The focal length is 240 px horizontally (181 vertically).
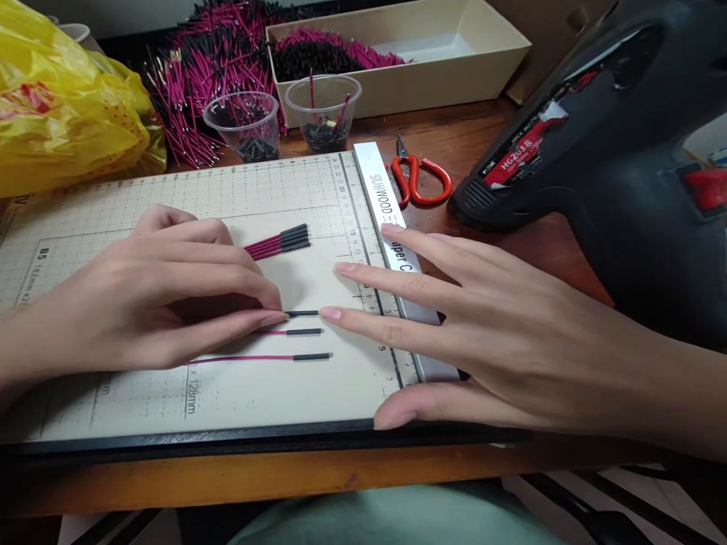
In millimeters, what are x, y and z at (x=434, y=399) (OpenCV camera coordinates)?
(27, 67, 101)

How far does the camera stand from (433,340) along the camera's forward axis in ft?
0.353

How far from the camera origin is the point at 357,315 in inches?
5.02

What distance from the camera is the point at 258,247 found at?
15.1 centimetres

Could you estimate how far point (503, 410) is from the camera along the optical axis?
0.350ft

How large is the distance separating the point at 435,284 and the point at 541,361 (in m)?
0.050

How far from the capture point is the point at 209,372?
120 mm

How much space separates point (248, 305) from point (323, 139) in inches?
8.75

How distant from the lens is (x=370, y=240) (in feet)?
0.533

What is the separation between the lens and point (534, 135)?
138 mm

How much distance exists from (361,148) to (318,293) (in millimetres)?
151

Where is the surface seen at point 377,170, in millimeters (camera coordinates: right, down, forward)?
(8, -98, 177)

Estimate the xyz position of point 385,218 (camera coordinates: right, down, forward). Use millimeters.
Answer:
(13, -47, 161)

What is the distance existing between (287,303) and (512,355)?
0.361 ft

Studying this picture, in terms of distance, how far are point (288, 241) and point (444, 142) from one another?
22.7 centimetres

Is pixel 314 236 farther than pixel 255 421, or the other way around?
pixel 314 236

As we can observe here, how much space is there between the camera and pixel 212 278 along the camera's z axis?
0.093 metres

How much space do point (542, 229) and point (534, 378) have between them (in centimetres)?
18.2

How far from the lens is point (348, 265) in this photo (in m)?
0.143
